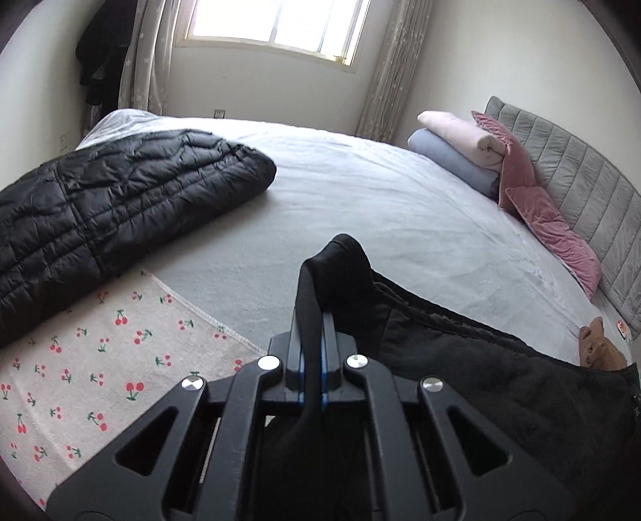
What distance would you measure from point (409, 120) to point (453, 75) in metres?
0.68

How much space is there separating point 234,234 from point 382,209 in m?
0.29

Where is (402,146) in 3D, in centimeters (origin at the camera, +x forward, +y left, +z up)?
(212.6, -87.0, 102.5)

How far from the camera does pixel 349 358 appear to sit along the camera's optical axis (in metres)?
0.08

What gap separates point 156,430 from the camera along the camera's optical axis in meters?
0.04

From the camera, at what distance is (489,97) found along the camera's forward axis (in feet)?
4.07

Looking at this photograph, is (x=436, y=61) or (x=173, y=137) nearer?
(x=173, y=137)

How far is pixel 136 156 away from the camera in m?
0.25

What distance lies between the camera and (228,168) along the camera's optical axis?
12.60 inches

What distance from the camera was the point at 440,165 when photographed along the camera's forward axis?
3.863ft

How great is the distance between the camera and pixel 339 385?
69mm

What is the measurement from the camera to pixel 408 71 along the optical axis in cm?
170.7

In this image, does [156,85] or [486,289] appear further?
[156,85]

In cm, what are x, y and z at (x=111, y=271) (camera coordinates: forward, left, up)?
(17.4, 18.8, -1.8)

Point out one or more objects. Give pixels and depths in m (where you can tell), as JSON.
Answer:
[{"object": "cherry-print cloth", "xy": [100, 361]}, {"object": "large black garment", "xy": [481, 361], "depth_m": 0.167}, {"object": "folded black quilted jacket", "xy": [120, 200], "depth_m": 0.202}]

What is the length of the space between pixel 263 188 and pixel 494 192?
117.8cm

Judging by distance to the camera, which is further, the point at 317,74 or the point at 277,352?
the point at 317,74

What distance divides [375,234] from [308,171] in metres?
0.23
